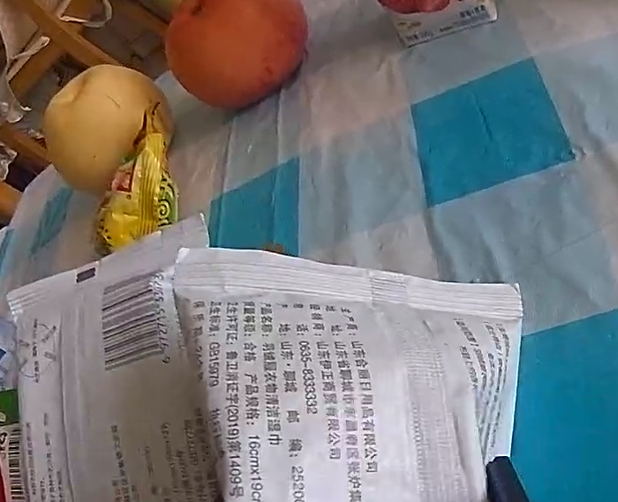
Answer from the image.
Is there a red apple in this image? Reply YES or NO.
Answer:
YES
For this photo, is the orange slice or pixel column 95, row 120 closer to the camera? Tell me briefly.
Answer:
The camera can't see the orange slice from here.
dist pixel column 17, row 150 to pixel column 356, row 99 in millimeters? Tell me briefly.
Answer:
distance from pixel column 17, row 150 to pixel column 356, row 99 is roughly 1515 millimetres
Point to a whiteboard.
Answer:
I don't see any whiteboard in this image.
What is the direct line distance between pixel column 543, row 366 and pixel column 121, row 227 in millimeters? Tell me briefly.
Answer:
Straight-line distance, pixel column 543, row 366 to pixel column 121, row 227: 192 millimetres.
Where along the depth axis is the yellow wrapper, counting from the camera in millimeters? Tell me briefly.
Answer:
Relative to the camera, the yellow wrapper sits at a depth of 243 millimetres.
